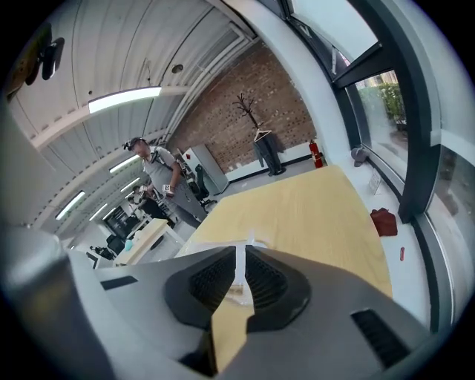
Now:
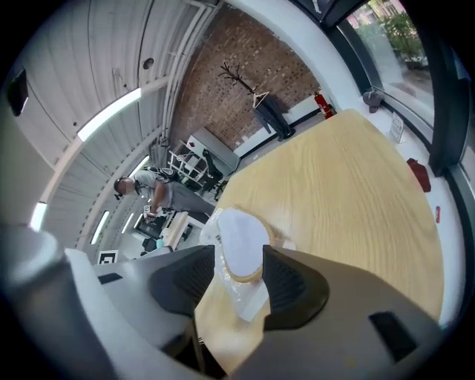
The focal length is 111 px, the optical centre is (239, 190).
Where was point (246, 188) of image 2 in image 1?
[236, 213]
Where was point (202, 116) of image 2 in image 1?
[205, 134]
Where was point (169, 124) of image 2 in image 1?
[173, 130]
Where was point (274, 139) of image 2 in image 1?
[265, 173]
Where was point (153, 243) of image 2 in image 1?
[117, 242]
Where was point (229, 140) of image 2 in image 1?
[224, 163]
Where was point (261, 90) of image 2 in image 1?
[265, 127]
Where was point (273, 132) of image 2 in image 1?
[265, 166]
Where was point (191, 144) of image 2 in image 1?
[188, 156]
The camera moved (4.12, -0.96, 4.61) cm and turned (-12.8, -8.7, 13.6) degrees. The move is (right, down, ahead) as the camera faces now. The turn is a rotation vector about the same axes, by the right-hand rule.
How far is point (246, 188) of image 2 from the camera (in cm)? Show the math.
In image 1: (236, 213)
Lens distortion: small
With the camera's turn undone = (236, 213) rotated by (12.8, 8.7, -13.6) degrees = (255, 186)
Shift in x = 255 - 246 = 9 px, too small to triangulate
Depth by eye ≈ 40.5 cm
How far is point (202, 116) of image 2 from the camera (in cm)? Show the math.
In image 1: (205, 134)
Lens distortion: too large to triangulate
Depth by eye ≈ 265.2 cm
